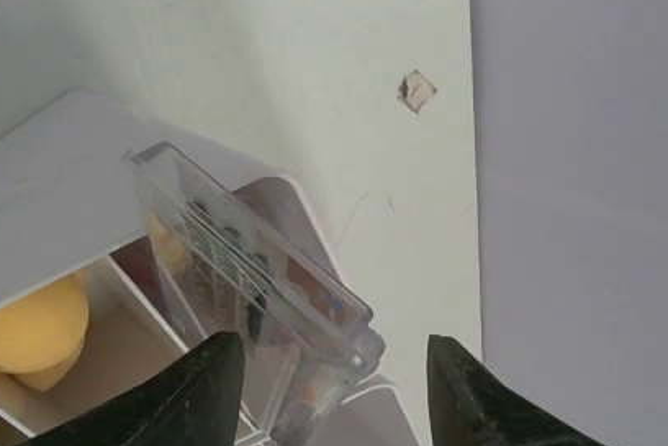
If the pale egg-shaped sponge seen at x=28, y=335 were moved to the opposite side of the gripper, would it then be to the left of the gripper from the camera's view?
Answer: No
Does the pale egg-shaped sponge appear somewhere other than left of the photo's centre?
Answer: No
